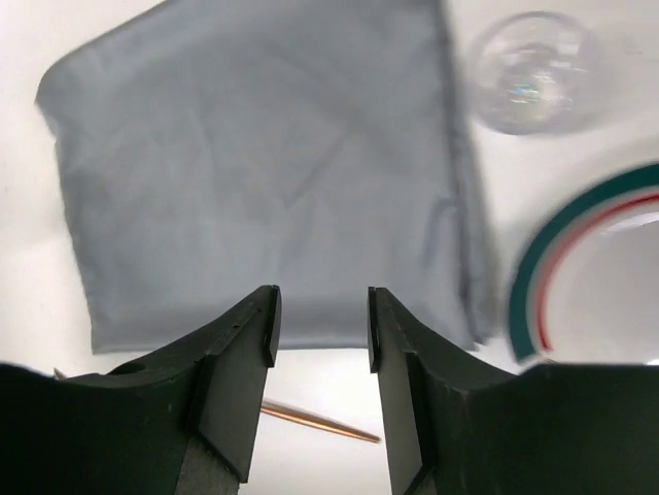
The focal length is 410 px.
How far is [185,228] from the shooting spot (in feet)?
1.349

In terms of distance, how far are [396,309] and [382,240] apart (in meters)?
0.212

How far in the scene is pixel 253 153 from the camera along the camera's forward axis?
37.0 centimetres

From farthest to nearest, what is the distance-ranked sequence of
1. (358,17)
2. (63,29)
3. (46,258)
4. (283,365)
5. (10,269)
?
(10,269), (46,258), (63,29), (283,365), (358,17)

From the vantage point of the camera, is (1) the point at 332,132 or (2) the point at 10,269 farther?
(2) the point at 10,269

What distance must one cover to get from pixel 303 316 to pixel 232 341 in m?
0.273

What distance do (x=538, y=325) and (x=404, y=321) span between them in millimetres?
222

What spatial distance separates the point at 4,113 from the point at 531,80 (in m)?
0.637

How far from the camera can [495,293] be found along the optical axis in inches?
11.83

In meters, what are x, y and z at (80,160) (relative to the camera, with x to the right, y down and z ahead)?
(-0.305, -0.099, 0.473)

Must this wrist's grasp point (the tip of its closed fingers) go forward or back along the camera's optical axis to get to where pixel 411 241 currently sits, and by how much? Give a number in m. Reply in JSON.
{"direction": "forward", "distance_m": 0.166}

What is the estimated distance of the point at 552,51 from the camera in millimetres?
268

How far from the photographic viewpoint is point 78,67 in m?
0.452

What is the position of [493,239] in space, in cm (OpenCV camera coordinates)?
(11.4, -0.4, 29.7)

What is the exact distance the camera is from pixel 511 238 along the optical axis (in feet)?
0.959

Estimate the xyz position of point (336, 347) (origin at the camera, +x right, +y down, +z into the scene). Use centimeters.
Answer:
(-0.2, 8.9, 35.2)

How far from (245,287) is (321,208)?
0.368 ft

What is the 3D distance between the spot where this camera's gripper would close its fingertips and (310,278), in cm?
21.2

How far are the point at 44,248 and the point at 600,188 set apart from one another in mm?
624

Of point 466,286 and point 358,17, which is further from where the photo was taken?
point 358,17

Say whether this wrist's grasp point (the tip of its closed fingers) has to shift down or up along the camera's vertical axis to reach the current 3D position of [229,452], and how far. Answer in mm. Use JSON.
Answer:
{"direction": "down", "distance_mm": 28}

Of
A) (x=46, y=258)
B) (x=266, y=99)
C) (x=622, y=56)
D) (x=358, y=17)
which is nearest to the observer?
(x=622, y=56)

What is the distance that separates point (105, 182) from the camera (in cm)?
46.2

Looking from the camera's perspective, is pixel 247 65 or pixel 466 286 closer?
pixel 466 286

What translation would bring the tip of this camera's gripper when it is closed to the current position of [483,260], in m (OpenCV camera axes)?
(0.112, -0.007, 0.147)

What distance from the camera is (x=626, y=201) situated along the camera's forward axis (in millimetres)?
259

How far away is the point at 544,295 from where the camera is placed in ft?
0.936
